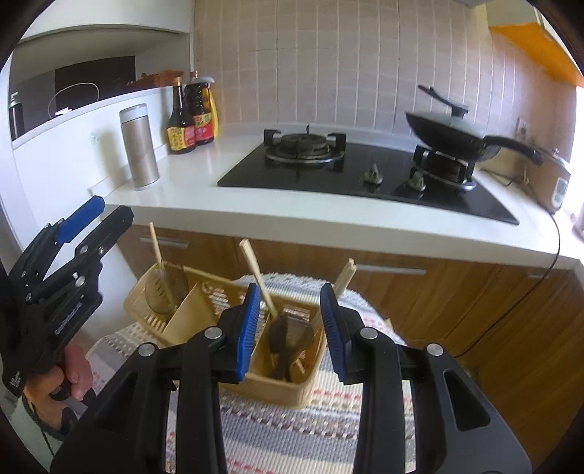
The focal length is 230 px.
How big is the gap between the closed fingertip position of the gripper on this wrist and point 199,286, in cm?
12.6

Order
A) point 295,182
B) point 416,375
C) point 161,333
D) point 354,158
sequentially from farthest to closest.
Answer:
point 354,158 → point 295,182 → point 161,333 → point 416,375

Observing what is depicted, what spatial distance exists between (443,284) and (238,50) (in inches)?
39.47

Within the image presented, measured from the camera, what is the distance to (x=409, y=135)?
72.7 centimetres

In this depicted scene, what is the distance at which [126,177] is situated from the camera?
1.643 ft

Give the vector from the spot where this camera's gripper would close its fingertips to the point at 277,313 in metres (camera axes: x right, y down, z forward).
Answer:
(-0.013, 0.029, 0.056)

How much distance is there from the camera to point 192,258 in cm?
46.3

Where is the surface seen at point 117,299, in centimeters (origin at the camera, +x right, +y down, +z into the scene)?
(-52.3, 18.8, 50.5)

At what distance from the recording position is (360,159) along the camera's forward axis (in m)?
0.565

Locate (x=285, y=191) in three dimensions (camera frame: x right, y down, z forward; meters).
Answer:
(-0.012, -0.084, 0.406)

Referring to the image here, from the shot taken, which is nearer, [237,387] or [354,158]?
[237,387]

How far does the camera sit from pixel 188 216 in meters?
0.373

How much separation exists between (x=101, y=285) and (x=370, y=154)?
0.860m

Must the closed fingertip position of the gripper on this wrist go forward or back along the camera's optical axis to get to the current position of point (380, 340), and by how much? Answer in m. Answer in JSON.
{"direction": "back", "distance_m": 0.059}

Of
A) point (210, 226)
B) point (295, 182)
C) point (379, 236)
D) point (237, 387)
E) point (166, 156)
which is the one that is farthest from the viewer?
point (166, 156)

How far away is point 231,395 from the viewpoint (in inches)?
8.85

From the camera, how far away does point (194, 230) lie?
39.0 centimetres

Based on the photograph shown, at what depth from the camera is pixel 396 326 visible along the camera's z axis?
1.685ft

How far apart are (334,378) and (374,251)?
20.8cm

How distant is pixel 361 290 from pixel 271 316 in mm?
301

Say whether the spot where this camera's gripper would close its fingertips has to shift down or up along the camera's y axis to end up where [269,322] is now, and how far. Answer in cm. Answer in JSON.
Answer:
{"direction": "down", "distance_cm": 3.7}

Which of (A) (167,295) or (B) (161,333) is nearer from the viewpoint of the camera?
(B) (161,333)

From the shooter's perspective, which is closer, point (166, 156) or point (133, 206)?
point (133, 206)

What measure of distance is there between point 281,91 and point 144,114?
539mm

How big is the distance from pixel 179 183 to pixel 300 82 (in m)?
0.584

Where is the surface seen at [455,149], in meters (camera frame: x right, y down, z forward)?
(0.404, -0.217, 0.414)

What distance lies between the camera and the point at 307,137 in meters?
0.582
